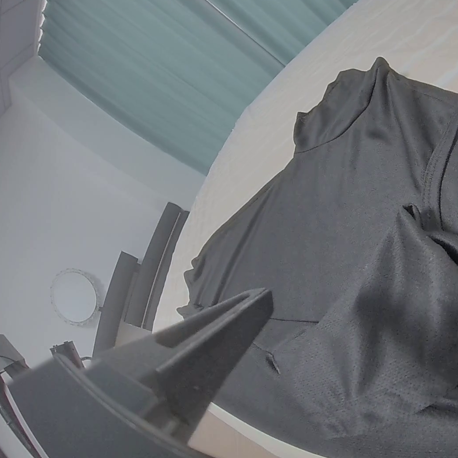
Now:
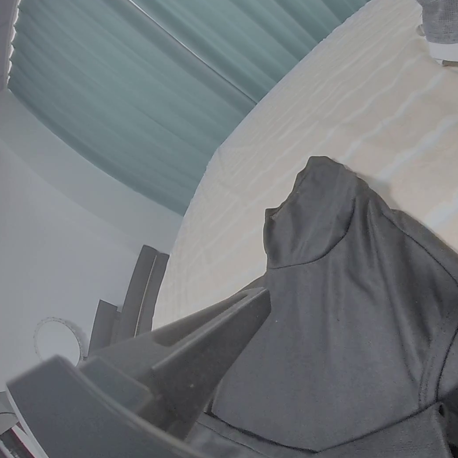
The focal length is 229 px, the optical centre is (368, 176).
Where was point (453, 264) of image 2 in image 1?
[453, 97]
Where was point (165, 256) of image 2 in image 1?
[187, 213]
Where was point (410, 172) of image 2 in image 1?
[423, 62]
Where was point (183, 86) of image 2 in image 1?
[216, 49]
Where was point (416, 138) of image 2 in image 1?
[430, 42]
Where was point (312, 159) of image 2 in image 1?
[341, 73]
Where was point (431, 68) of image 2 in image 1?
[446, 1]
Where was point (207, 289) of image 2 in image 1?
[232, 204]
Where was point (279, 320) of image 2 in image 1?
[300, 189]
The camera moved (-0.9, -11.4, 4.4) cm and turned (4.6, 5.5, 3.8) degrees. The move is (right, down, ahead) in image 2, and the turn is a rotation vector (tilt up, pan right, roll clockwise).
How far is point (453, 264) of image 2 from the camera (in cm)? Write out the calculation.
Same point in image 1: (453, 97)
Lens distortion: too large to triangulate
Depth by eye ≈ 14.5 cm
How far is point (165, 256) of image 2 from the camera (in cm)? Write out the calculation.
Same point in image 1: (187, 213)
Lens distortion: too large to triangulate
Depth by eye ≈ 166.8 cm
